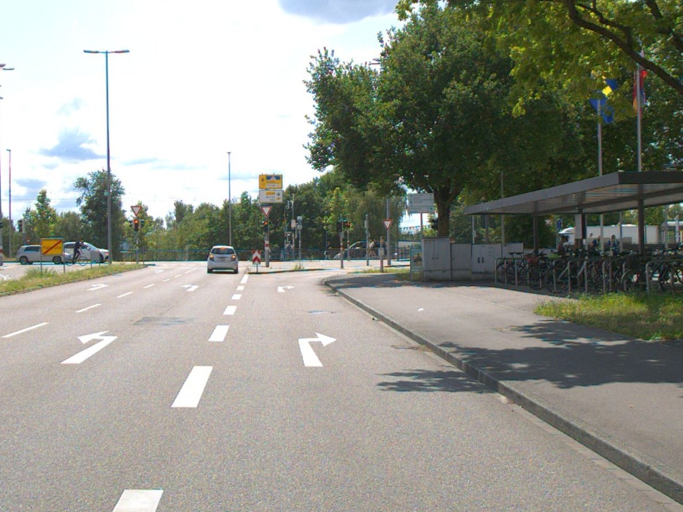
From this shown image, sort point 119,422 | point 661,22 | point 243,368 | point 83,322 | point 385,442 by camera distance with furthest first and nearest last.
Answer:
point 83,322, point 661,22, point 243,368, point 119,422, point 385,442

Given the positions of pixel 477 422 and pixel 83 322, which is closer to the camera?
pixel 477 422

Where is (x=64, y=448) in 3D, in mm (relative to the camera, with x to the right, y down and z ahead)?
(-2098, 1383, 6858)

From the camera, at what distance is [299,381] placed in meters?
10.7

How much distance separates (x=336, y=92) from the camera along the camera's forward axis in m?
37.7

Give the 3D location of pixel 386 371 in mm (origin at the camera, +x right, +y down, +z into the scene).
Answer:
(565, 1386, 11634)

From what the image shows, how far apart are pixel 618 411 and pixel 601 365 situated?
9.92 ft

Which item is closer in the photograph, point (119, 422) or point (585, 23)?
point (119, 422)

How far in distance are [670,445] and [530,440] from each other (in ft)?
3.61

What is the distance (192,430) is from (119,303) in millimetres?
17224

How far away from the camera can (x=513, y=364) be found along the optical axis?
37.9 feet

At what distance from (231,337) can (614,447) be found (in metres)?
9.41

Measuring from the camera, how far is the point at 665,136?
59.8m

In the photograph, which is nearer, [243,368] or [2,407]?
[2,407]

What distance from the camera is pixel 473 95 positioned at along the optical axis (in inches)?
1344

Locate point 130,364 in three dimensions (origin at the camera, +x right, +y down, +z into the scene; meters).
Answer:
(-2.76, 1.35, 11.91)

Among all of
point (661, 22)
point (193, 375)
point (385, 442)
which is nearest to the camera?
point (385, 442)

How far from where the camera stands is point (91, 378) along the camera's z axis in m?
10.6

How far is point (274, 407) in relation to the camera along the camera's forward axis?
886 cm

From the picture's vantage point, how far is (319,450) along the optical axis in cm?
702

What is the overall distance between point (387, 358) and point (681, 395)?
4.83 meters

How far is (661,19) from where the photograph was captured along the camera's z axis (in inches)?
587

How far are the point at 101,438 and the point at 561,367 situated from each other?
599cm
